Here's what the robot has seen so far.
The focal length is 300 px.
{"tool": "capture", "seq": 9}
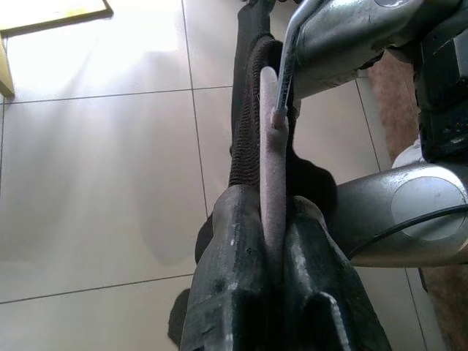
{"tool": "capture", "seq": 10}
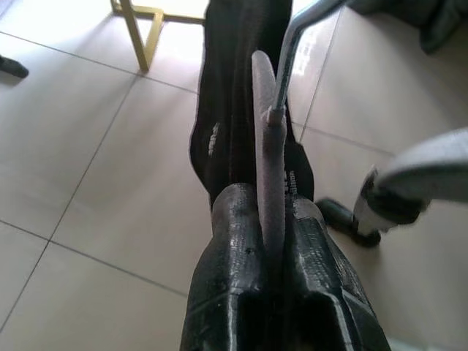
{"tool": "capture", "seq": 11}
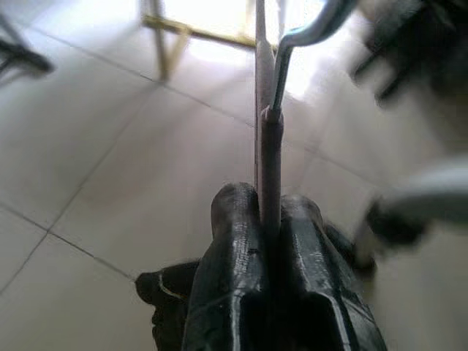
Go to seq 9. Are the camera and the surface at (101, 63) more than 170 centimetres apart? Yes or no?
no
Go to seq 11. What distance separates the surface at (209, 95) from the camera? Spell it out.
ninety-two centimetres
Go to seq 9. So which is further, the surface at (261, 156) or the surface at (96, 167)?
the surface at (96, 167)
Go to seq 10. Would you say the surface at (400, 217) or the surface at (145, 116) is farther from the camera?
the surface at (145, 116)
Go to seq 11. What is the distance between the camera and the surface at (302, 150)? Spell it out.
eighty-seven centimetres
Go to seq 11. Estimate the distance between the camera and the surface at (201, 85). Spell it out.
ninety-three centimetres
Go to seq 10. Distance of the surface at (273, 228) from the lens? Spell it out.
seven centimetres
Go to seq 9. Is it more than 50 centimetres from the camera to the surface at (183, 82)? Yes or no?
yes
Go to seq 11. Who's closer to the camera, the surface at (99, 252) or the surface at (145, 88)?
the surface at (99, 252)
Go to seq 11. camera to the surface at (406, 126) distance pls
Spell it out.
ninety-one centimetres
